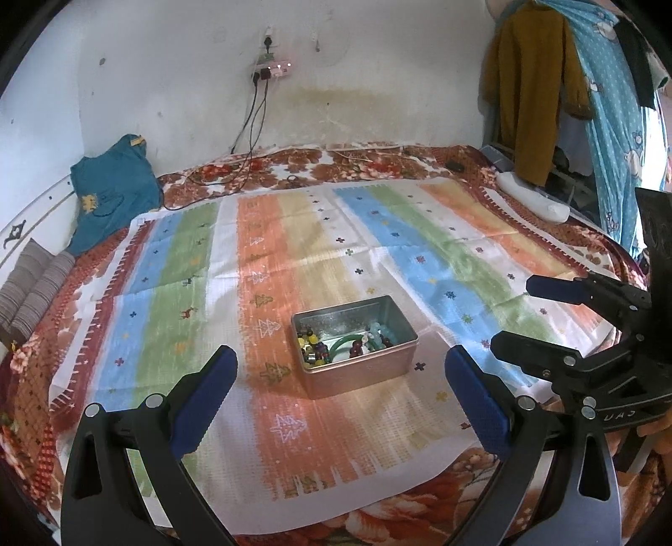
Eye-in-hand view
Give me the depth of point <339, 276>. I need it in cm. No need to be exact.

49

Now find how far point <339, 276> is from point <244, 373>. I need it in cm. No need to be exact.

25

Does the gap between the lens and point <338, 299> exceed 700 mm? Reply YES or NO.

NO

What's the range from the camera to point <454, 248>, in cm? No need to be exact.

58

